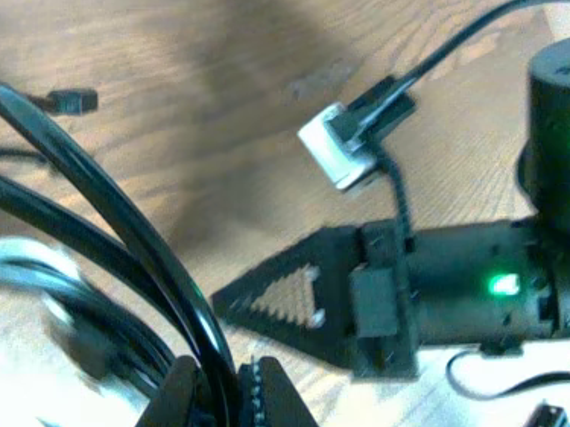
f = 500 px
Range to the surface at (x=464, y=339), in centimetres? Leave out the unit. 22.2
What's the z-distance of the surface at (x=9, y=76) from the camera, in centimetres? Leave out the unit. 25.6
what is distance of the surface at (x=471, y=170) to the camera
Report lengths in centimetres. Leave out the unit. 56.1
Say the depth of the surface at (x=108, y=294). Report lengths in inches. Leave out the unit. 11.1
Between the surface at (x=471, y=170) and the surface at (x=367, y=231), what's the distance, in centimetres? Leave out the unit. 39.5
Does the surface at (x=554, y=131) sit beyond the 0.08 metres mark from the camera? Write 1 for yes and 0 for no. 1
